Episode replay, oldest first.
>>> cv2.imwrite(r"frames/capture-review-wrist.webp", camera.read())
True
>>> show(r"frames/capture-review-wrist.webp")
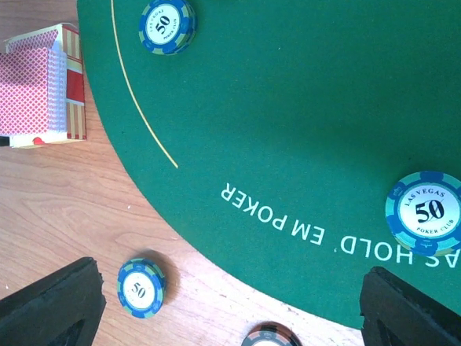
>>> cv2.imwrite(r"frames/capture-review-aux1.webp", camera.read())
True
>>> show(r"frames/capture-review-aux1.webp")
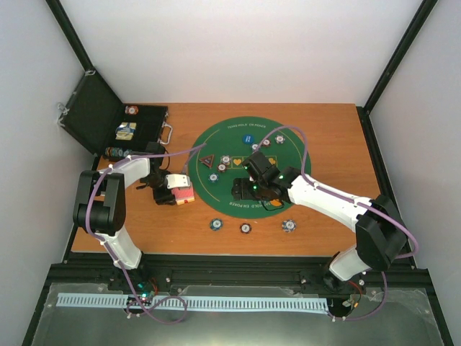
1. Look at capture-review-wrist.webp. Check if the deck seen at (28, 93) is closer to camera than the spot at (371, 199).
nope
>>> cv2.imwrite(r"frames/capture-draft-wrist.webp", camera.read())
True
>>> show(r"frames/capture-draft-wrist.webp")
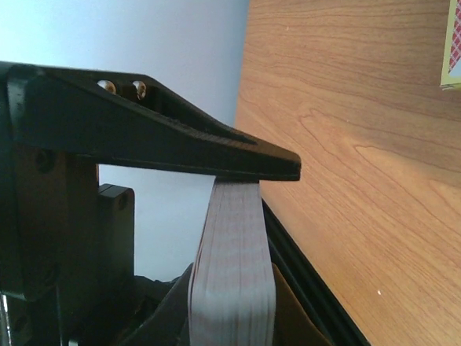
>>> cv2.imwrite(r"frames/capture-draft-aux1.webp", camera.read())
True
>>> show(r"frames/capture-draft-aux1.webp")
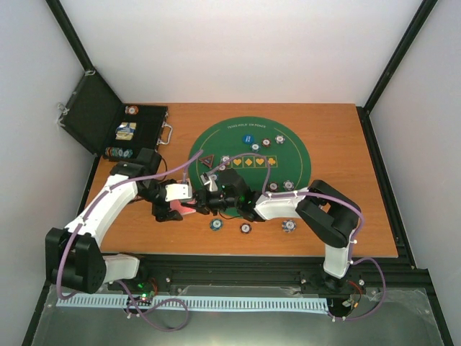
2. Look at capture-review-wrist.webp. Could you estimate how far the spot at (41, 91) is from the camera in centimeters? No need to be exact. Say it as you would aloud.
twenty-three centimetres
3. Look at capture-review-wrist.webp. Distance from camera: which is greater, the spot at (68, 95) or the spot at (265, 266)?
the spot at (68, 95)
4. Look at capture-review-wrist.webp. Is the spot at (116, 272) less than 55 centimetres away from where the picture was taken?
yep
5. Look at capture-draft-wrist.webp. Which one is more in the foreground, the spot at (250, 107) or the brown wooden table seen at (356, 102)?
the brown wooden table seen at (356, 102)
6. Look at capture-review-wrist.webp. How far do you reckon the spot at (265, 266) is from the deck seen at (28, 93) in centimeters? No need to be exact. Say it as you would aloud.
twenty-two centimetres
